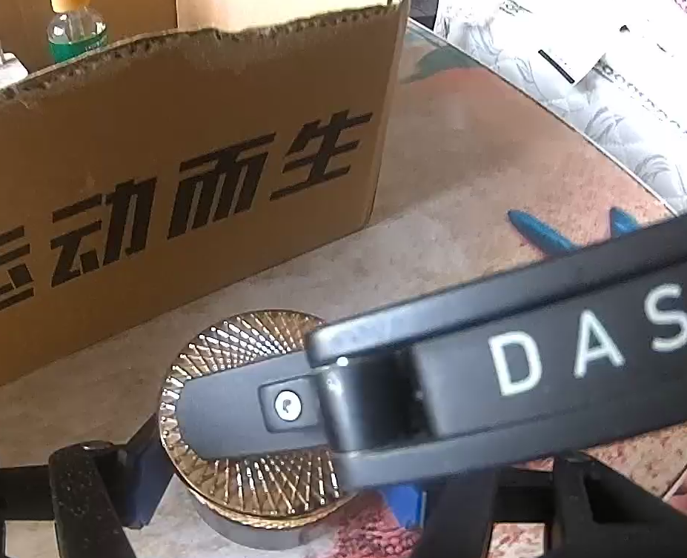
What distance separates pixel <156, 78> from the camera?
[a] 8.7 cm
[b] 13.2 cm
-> b
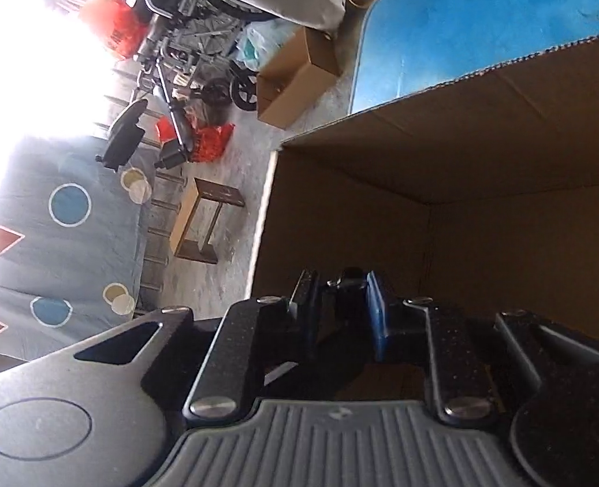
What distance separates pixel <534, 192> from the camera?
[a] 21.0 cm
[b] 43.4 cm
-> a
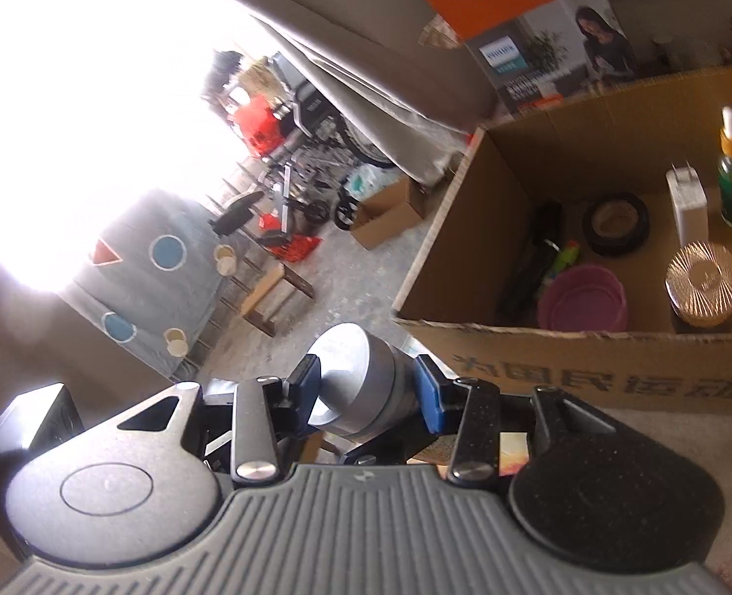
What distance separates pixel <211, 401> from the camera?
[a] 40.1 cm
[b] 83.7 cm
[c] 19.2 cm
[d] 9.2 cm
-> d
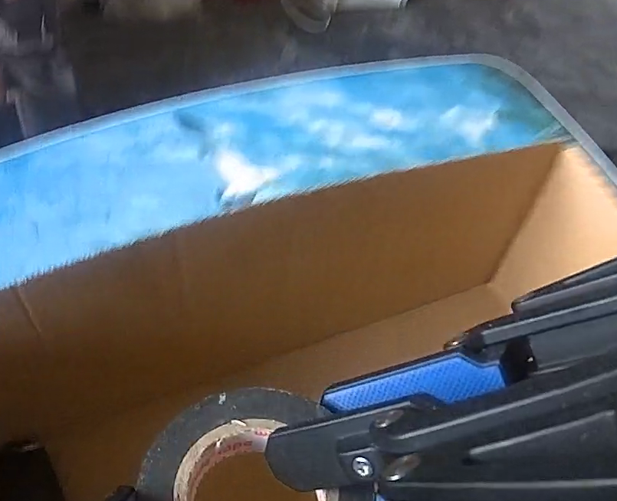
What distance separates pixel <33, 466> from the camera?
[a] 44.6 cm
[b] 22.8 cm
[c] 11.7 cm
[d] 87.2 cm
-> b
